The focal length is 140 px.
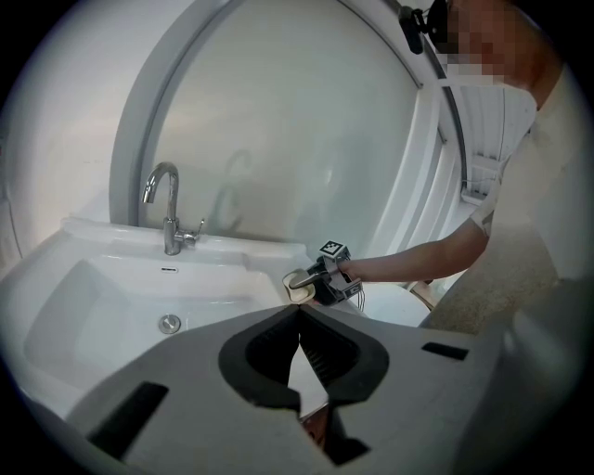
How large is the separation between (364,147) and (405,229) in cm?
77.1

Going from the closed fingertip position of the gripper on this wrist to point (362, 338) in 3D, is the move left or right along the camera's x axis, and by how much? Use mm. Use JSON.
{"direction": "right", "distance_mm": 25}

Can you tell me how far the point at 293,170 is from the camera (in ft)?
2.00

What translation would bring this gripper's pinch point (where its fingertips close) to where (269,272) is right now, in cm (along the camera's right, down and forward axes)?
(-10.6, 7.1, 35.9)

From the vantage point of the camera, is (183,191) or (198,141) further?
(183,191)

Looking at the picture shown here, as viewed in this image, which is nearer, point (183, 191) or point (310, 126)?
point (183, 191)

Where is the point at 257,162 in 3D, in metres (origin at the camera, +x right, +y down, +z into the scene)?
(-0.168, -0.306, 0.531)

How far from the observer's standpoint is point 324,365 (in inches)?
2.90

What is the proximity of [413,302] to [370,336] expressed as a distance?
1647mm

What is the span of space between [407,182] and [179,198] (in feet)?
4.82

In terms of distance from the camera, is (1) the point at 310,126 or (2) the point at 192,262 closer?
(2) the point at 192,262

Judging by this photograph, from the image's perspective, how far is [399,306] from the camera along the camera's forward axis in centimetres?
114.2

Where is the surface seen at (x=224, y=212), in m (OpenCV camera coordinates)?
(-0.315, -0.100, 0.552)

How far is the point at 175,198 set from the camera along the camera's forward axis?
0.29 meters

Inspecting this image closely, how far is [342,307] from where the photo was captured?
0.38 metres

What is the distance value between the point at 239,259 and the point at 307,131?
622 mm

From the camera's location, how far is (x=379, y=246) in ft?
3.67

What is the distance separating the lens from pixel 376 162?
80.9 centimetres

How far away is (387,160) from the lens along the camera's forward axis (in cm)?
85.2

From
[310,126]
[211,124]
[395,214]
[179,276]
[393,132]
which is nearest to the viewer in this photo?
[179,276]

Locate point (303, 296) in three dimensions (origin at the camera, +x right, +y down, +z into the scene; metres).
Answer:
(0.013, 0.159, 0.353)

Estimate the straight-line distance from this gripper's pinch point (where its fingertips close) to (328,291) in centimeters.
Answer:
27.0

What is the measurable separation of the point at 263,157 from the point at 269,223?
0.30m

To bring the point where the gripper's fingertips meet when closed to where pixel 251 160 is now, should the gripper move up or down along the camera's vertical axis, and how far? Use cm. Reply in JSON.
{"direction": "up", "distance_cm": 36.3}

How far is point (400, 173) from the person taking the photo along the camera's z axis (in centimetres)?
97.3

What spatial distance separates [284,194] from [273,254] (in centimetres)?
28.5

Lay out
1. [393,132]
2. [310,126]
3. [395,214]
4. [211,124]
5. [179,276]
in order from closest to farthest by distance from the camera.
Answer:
[179,276]
[211,124]
[310,126]
[393,132]
[395,214]
